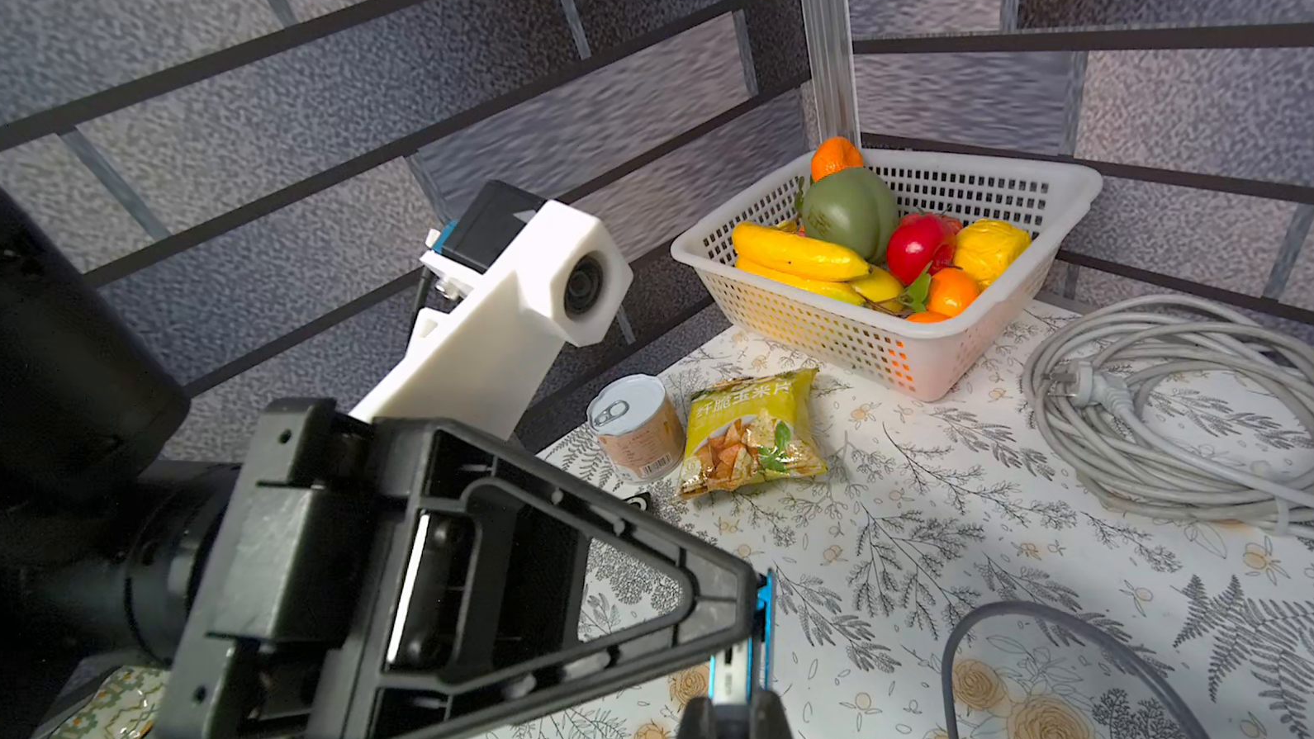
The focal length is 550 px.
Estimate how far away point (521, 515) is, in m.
0.14
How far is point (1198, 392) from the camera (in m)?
0.43
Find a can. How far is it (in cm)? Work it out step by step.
Location: (632, 419)
Opposite edges: (610, 383), (667, 471)
Span in pixels = √((667 − 610)² + (471 − 383)²) = 105 px
Physical span ≈ 9.4 cm
Distance = focal length × physical span / span in pixels = 550 × 9.4 / 105 = 49.2 cm
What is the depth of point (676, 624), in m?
0.12
